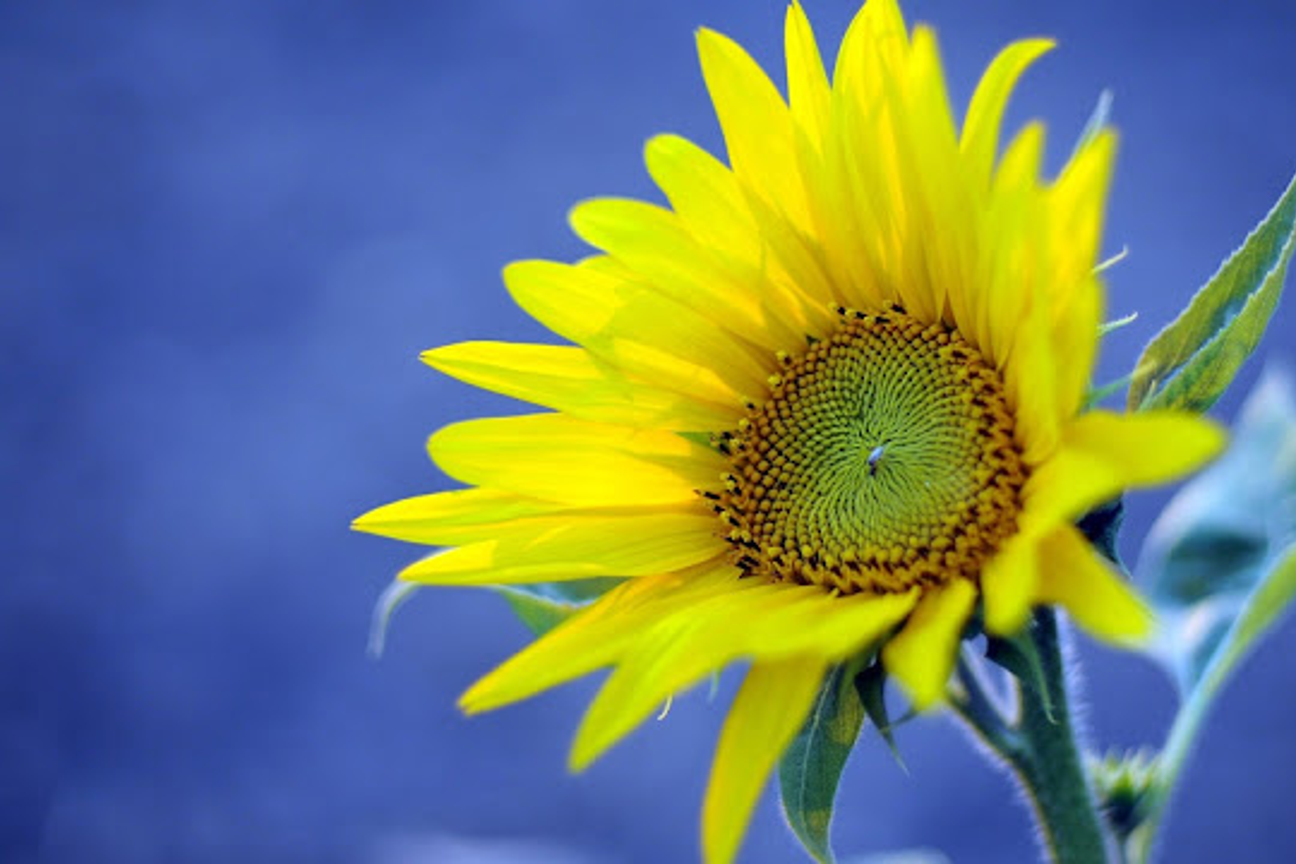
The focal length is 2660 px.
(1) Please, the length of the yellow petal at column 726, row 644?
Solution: 6 cm
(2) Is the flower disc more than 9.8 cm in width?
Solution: no
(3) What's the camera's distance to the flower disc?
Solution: 52 cm
